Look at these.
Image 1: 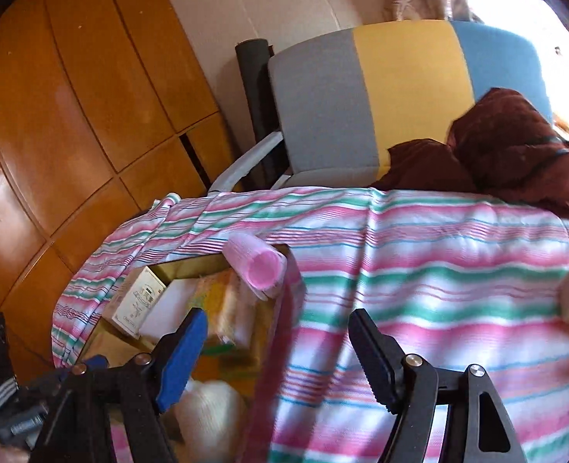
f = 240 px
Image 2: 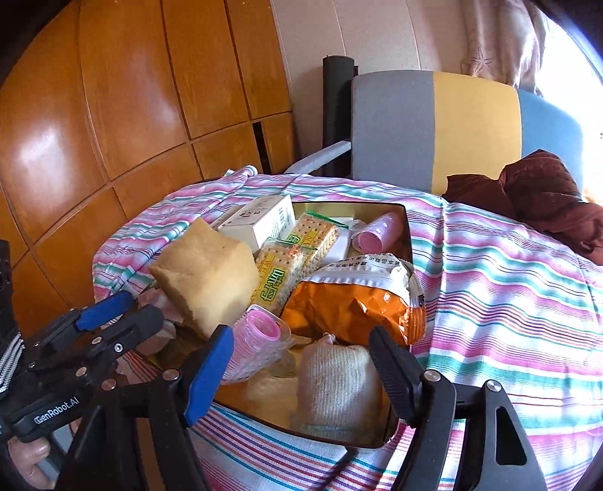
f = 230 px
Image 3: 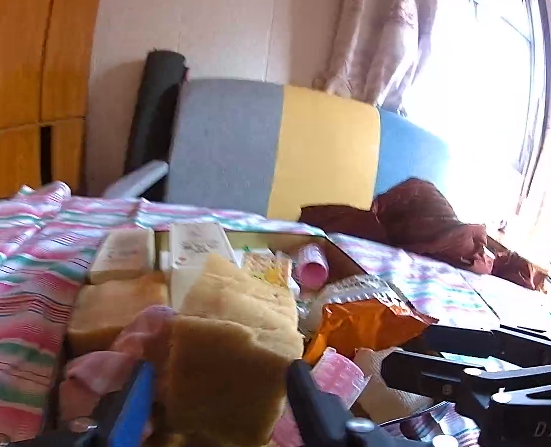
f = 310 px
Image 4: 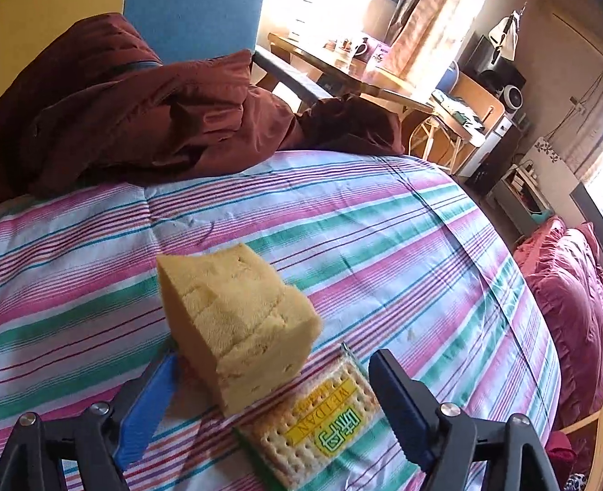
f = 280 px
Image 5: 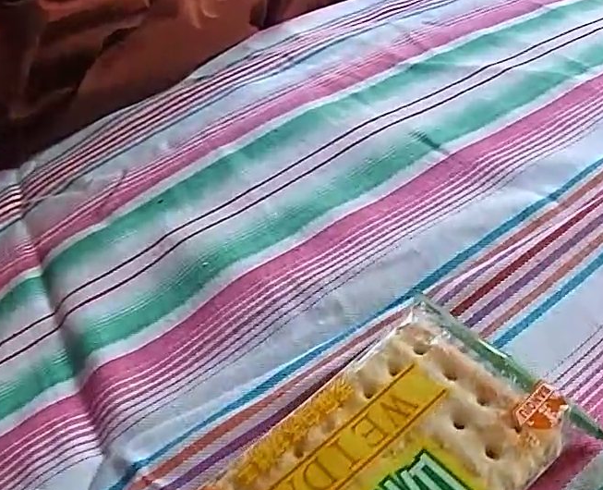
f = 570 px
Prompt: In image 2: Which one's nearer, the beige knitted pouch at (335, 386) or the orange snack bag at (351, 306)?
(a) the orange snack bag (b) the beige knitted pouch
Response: b

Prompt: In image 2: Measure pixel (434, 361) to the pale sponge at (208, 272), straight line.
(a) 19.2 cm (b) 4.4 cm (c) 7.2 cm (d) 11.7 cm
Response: a

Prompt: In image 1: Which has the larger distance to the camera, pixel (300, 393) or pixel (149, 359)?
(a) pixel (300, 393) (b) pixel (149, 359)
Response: a

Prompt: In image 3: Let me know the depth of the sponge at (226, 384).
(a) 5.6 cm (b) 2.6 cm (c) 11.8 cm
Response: c

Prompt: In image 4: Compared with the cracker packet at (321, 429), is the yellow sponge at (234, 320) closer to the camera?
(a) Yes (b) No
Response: a

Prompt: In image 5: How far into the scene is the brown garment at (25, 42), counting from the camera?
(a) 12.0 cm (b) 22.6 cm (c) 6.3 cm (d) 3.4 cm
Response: b

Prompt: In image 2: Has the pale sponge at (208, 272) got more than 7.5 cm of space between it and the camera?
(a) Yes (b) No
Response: a

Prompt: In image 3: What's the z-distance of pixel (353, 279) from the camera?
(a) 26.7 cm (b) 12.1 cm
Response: a

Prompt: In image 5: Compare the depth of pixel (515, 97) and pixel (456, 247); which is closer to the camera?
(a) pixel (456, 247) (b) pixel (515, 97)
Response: a

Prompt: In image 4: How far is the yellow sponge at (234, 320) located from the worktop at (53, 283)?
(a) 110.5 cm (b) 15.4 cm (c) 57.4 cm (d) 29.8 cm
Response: b

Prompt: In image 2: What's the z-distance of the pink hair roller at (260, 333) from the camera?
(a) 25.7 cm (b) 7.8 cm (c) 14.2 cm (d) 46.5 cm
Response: c

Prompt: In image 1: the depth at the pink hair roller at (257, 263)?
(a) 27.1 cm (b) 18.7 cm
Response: b

